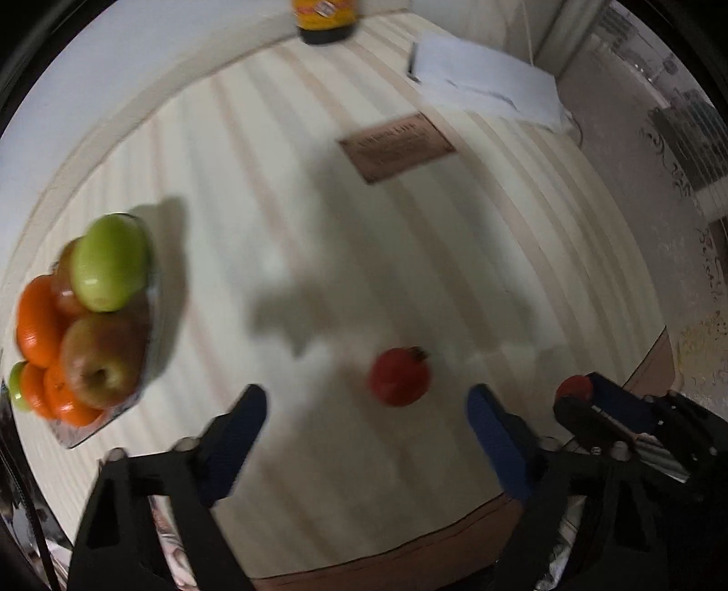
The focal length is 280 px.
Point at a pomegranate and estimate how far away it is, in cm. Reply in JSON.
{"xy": [401, 376], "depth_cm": 13.6}
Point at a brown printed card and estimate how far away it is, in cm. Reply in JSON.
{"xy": [397, 147], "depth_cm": 17.5}
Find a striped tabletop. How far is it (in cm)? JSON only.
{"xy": [364, 237], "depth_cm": 16.8}
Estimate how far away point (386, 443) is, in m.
0.154
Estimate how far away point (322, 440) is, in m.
0.156
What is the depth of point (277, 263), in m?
0.168
